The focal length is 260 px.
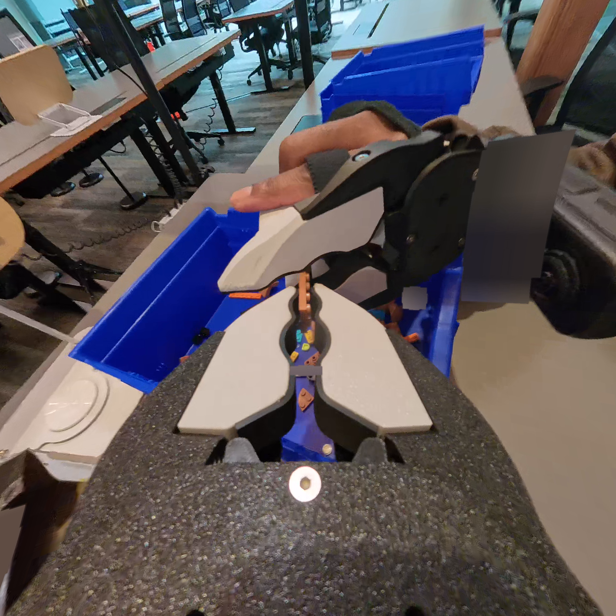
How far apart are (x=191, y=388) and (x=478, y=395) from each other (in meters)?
0.299

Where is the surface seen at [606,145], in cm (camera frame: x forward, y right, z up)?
(27.0, 31.2, 16.9)

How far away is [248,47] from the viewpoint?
339.4cm

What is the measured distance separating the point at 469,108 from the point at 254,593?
1.085m

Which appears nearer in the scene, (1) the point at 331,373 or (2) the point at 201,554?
(2) the point at 201,554

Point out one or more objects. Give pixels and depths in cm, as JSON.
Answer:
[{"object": "thin brown brick plate", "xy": [304, 303], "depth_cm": 12.4}, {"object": "grey table", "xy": [516, 400], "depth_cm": 26.5}, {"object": "blue bin", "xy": [160, 300], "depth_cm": 27.9}, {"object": "white round lid", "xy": [73, 403], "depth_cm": 32.6}]

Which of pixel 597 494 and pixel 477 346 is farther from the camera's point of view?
pixel 477 346

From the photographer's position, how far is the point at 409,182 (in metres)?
0.123

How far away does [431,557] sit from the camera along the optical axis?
4.1cm

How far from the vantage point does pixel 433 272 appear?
169 millimetres

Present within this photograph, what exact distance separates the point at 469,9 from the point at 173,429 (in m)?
2.231

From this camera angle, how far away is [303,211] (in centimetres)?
11.6

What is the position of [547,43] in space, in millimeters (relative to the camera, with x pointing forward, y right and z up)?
(1044, 969, 1070)

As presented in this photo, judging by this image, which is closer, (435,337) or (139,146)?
(435,337)

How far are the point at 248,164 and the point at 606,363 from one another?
105.52 inches

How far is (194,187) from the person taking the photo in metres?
2.307

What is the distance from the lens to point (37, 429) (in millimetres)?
315

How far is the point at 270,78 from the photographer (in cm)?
370.9
